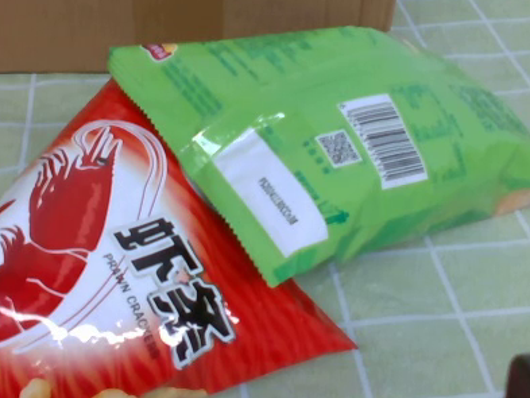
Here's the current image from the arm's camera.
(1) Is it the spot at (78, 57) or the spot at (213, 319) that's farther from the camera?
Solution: the spot at (78, 57)
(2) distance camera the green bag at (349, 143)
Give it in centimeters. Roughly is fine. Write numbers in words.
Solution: thirty-two centimetres
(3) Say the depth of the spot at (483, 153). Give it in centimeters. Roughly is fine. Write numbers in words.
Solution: thirty-five centimetres
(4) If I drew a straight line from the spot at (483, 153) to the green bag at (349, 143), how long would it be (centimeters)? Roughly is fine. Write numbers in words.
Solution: seven centimetres
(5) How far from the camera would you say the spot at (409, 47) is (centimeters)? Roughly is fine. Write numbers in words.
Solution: thirty-eight centimetres
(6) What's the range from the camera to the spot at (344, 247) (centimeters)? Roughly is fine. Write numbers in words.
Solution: thirty-two centimetres
